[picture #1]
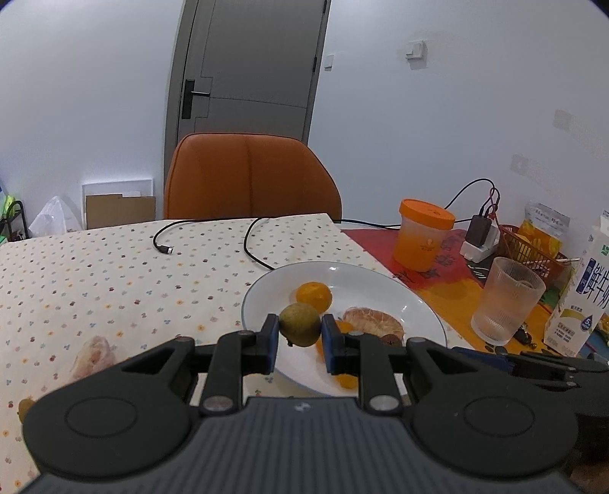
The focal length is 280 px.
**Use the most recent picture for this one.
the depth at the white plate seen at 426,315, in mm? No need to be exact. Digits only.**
294

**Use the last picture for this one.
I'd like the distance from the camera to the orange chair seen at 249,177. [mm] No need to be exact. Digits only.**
690

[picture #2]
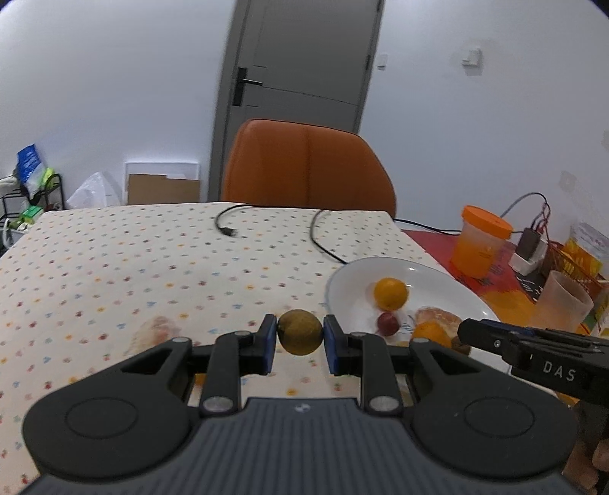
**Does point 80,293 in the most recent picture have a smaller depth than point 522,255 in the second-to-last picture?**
Yes.

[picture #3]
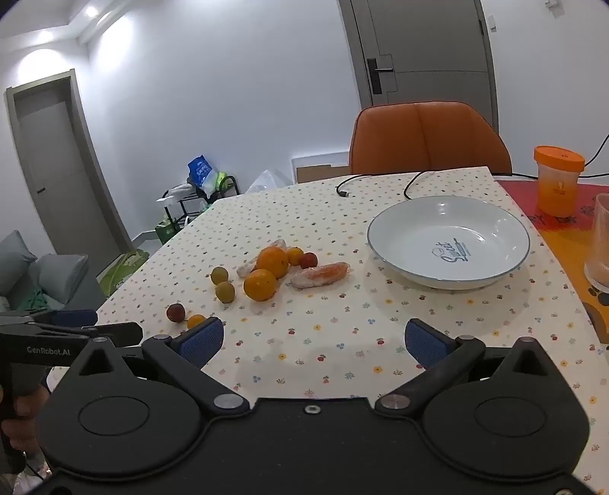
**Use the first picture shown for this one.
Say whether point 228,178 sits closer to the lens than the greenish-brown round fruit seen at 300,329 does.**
No.

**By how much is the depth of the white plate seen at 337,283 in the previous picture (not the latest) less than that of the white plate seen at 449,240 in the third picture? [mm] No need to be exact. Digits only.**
74

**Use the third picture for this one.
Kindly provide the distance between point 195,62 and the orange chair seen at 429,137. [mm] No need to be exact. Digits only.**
1812

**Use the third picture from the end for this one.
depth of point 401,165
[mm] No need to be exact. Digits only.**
1069

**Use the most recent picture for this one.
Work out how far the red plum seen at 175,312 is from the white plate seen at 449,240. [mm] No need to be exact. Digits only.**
372

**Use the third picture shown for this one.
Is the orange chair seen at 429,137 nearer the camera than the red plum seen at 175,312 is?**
No.

